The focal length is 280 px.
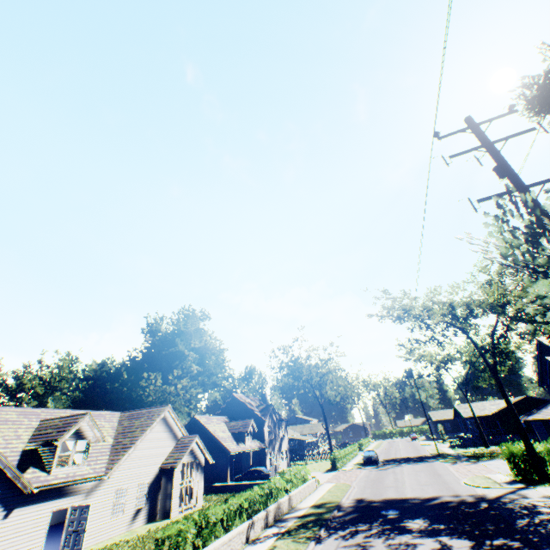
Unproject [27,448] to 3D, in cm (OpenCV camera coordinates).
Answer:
(-1457, 1017, 1616)

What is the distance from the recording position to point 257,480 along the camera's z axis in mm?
28031

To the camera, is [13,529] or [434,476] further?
[434,476]

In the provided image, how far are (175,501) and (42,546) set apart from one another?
905 centimetres

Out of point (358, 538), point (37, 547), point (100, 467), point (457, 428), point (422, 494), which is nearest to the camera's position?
point (358, 538)

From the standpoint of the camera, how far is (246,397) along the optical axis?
157 feet

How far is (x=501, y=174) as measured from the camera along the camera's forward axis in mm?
7230

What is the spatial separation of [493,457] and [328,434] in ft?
88.5

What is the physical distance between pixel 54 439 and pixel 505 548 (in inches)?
877

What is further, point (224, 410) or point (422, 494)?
point (224, 410)

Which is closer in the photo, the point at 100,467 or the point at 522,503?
the point at 522,503

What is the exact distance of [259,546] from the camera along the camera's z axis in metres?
13.2

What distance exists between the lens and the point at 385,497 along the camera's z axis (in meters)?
20.1

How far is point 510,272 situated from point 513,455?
1417 cm

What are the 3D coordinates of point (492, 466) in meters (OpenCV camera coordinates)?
(21.79, 19.12, 27.50)

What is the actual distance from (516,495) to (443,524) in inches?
288

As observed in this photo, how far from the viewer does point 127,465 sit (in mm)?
19641

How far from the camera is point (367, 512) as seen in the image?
55.6 feet

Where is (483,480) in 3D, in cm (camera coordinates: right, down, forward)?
(1620, 1600, 2138)

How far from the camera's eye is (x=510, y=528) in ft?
40.2

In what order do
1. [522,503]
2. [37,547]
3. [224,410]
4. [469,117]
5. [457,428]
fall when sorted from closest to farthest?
[469,117] → [37,547] → [522,503] → [224,410] → [457,428]

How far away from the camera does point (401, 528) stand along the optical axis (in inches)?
539

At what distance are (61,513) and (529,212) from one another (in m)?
36.6
